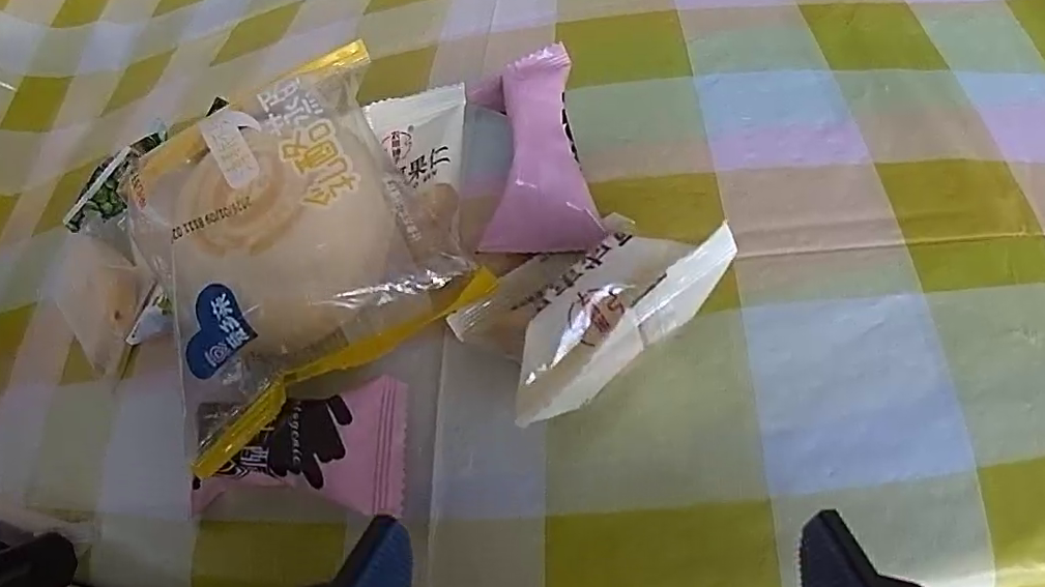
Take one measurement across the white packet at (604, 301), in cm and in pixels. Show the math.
Real size ≈ 2.5 cm
Endpoints: (573, 262), (642, 349)
Size in the image = √((642 - 573)² + (349 - 262)²) = 111 px
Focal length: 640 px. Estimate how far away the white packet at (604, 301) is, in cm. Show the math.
Depth = focal length × real size / size in the image = 640 × 2.5 / 111 = 14.4 cm
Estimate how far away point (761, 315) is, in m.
0.177
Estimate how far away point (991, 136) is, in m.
0.202
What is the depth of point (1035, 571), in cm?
13.3
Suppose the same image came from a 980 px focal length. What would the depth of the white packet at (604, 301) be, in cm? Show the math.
Depth = focal length × real size / size in the image = 980 × 2.5 / 111 = 22.1 cm
